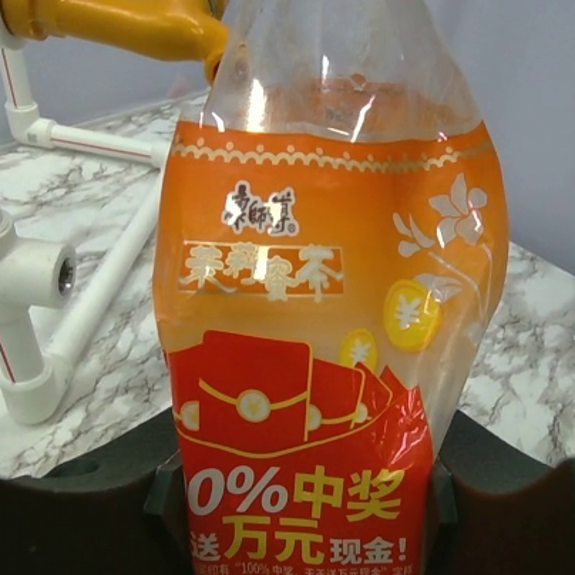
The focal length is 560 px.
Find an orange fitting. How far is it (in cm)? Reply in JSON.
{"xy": [170, 24], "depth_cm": 22.0}
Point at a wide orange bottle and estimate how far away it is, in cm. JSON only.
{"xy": [332, 241], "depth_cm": 7.5}
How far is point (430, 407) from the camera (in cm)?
7.8
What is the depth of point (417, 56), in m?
0.090
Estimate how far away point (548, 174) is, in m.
0.696
